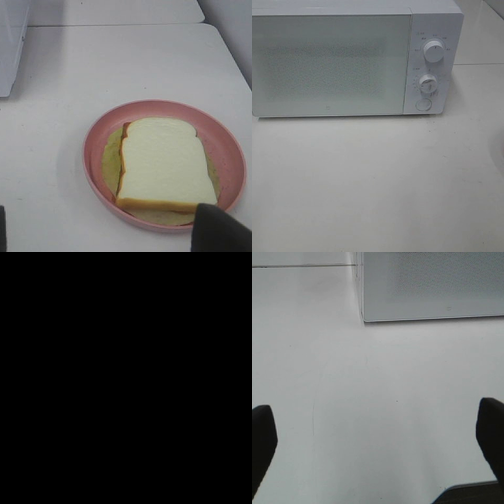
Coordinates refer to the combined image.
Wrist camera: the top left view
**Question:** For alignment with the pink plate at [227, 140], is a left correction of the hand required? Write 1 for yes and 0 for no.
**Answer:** 0

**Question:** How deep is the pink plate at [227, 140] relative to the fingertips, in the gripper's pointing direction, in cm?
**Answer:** About 31.3 centimetres.

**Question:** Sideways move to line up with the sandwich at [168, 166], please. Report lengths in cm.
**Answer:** Roughly 8.7 centimetres to the right.

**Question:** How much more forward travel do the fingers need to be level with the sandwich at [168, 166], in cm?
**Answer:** 24.4 centimetres ahead.

